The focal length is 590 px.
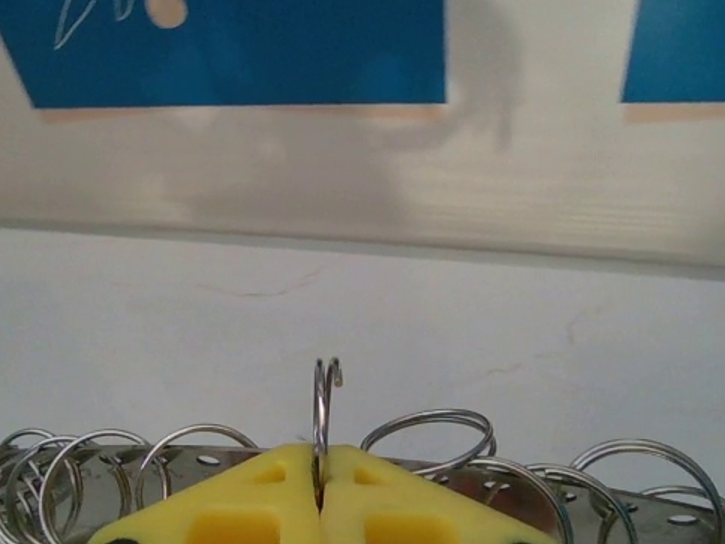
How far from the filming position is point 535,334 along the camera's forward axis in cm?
44.5

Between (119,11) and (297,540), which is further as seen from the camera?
(119,11)

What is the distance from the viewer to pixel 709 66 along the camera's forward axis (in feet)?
1.36

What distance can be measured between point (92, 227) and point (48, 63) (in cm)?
18.4

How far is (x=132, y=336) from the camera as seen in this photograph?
48.5 centimetres

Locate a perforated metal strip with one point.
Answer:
[677, 513]

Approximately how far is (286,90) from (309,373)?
9.39 inches

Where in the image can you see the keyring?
(325, 400)

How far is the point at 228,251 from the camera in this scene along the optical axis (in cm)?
56.6

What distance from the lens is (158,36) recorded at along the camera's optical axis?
49.0 centimetres

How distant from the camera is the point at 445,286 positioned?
495mm

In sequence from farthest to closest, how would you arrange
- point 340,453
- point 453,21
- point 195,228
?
point 195,228 > point 453,21 > point 340,453

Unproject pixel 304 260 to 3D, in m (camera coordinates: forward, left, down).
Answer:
(0.543, 0.054, -0.011)

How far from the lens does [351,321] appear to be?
0.47 metres

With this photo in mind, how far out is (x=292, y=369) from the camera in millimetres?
441

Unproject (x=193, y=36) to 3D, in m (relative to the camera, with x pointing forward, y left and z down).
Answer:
(0.484, 0.142, -0.199)

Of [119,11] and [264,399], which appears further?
[119,11]

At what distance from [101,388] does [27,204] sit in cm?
33.1
